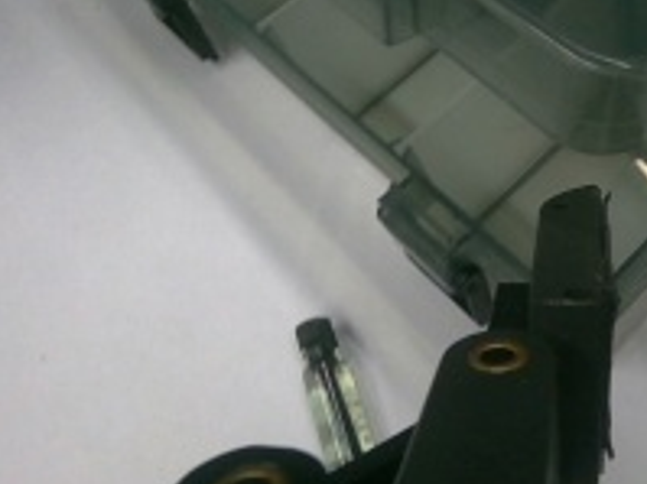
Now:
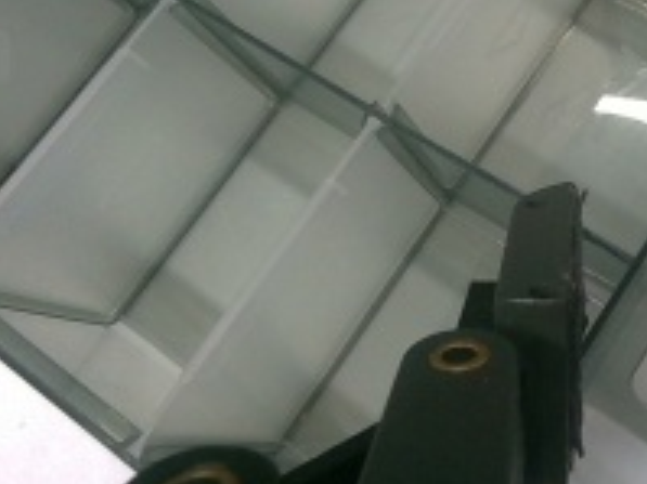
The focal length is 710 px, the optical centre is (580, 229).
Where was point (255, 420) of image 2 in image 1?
[455, 194]
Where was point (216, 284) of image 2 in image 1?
[422, 117]
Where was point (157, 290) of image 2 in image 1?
[374, 115]
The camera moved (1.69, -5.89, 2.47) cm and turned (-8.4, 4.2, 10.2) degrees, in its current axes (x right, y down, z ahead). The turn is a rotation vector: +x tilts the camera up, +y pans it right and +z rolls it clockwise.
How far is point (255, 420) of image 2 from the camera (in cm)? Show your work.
Same point in image 1: (455, 194)
Lens distortion: small
With the camera's turn undone = (455, 194) rotated by (8.4, -4.2, -10.2) degrees = (384, 116)
Parallax in y = 116 - 420 = -304 px
Pixels from centre = 116 - 229 = -113 px
Depth = (focal length * move down - pixels from centre * move ahead) / parallax = (710 * (-5.89) - (-113) * 2.47) / (-304) = (-4181.9 - (-279.11)) / (-304) = -3902.79 / (-304) = 12.8 cm
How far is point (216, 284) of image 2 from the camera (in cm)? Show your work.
Same point in image 1: (422, 117)
Lens distortion: small
With the camera's turn undone = (422, 117) rotated by (8.4, -4.2, -10.2) degrees = (332, 41)
Parallax in y = 41 - 284 = -243 px
Pixels from centre = 41 - 229 = -188 px
Depth = (focal length * move down - pixels from centre * move ahead) / parallax = (710 * (-5.89) - (-188) * 2.47) / (-243) = (-4181.9 - (-464.36)) / (-243) = -3717.54 / (-243) = 15.3 cm
